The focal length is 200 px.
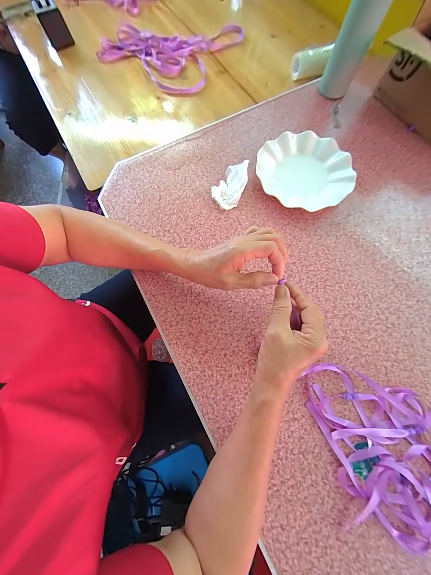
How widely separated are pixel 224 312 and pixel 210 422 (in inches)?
6.54

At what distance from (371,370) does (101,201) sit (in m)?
0.571

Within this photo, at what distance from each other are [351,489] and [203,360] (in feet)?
0.859

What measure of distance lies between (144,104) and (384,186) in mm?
615

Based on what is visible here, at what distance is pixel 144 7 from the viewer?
0.636 metres

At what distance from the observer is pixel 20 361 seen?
172mm

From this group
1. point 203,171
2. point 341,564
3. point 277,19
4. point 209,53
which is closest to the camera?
point 341,564

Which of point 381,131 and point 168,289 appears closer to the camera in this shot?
point 168,289

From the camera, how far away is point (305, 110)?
1.550 ft

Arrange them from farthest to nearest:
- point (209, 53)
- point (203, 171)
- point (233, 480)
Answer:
1. point (209, 53)
2. point (203, 171)
3. point (233, 480)

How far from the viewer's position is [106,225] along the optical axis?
12.13 inches

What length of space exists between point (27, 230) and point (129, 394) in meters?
0.271

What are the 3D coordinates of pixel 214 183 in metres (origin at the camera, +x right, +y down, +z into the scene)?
(-0.003, -0.212, 0.419)

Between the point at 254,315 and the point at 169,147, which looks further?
the point at 169,147

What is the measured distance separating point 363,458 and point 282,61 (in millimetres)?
956

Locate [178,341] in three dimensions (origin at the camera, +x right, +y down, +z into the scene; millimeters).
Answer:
(-62, 89, 330)

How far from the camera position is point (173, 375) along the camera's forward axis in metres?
0.481

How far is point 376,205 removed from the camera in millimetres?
400

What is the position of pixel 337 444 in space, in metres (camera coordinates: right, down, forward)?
(0.173, 0.225, 0.286)

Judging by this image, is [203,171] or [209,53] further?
[209,53]

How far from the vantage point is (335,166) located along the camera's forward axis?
1.346ft

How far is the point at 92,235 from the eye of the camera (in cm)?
30.2

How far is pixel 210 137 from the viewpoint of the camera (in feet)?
1.478
